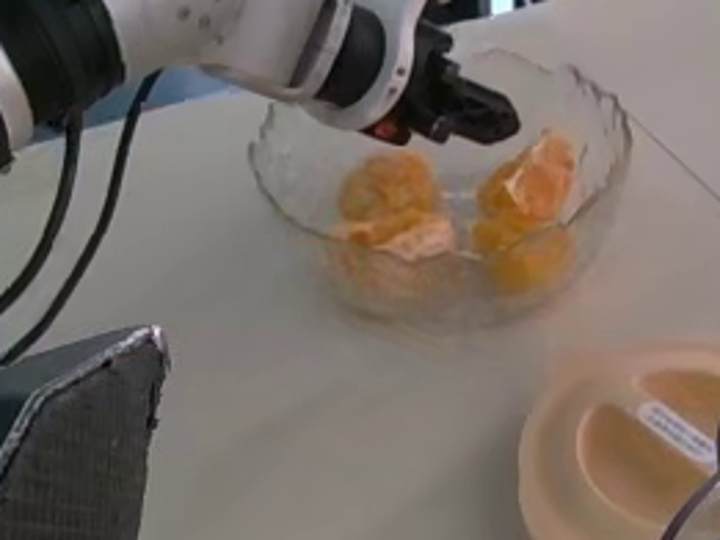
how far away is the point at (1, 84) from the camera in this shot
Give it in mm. Approximately 361 mm.
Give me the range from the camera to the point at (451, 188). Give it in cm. 57.6 cm from the camera.
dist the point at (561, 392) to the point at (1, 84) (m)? Roughly 0.239 m.
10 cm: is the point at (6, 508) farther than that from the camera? Nope.
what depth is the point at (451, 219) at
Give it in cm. I'd estimate 54.8 cm.
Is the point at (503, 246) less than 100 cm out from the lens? Yep.
